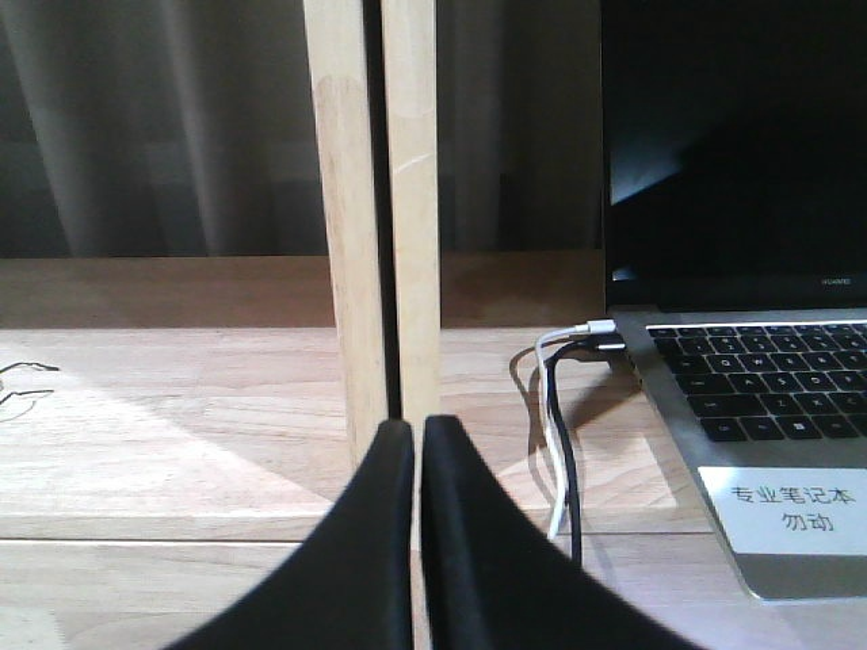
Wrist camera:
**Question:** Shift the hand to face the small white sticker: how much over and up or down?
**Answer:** 162 mm right / 129 mm down

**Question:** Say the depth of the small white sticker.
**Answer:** 304 mm

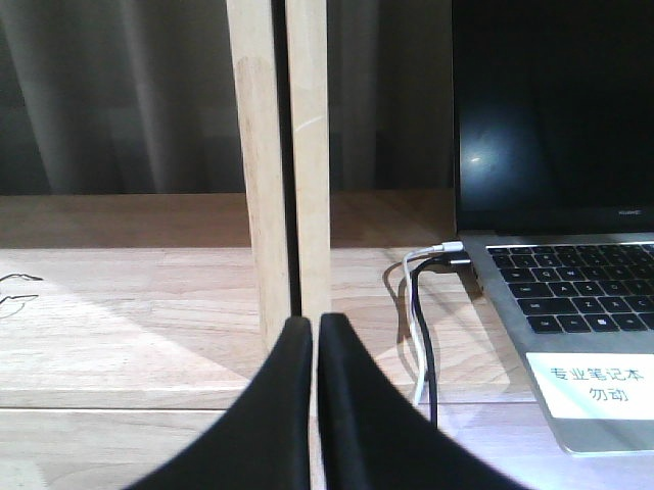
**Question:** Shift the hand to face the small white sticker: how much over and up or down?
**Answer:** 161 mm right / 129 mm down

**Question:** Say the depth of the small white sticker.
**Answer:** 305 mm

